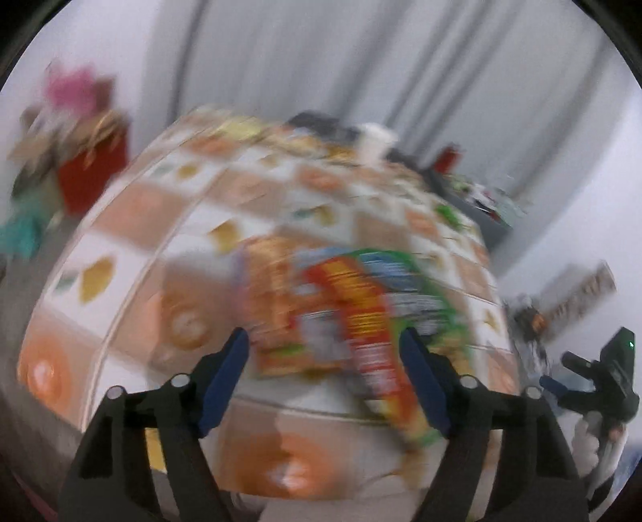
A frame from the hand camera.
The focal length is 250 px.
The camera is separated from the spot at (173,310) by 169 mm.
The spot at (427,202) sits 498 mm from the camera.
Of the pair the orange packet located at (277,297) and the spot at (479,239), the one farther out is the spot at (479,239).
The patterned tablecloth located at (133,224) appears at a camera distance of 196 mm.
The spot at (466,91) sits 809 mm from the camera.
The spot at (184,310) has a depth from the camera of 173 mm.
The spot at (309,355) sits 179 mm from the camera.
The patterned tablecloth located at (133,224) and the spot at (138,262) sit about 54 mm from each other.
